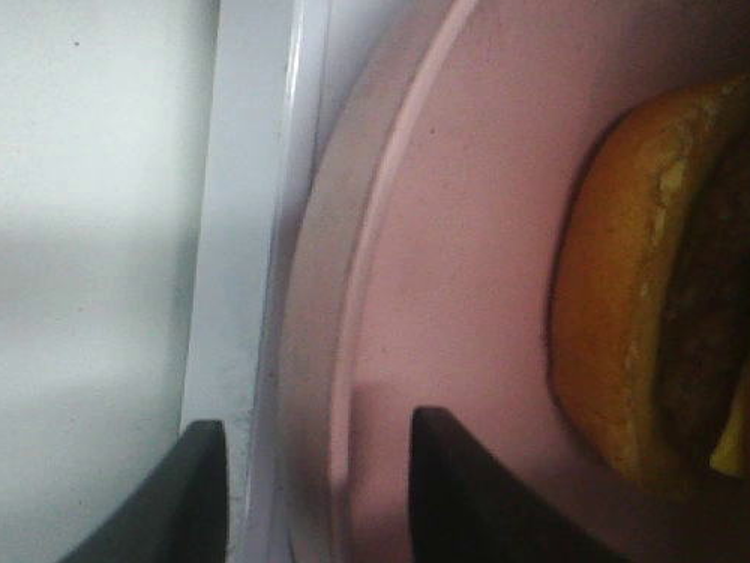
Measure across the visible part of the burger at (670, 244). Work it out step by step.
Physical size ≈ 9.8 cm
Endpoints: (618, 473), (707, 84)
Size in pixels = √((707 - 618)² + (473 - 84)²) = 399 px
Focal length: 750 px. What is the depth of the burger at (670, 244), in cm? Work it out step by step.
Distance = focal length · physical size / size in pixels = 750 · 9.8 / 399 = 18.4 cm
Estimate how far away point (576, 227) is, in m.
0.188
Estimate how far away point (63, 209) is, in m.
0.161
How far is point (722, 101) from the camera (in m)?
0.179
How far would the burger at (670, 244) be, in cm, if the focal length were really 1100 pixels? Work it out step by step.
Distance = focal length · physical size / size in pixels = 1100 · 9.8 / 399 = 27.0 cm
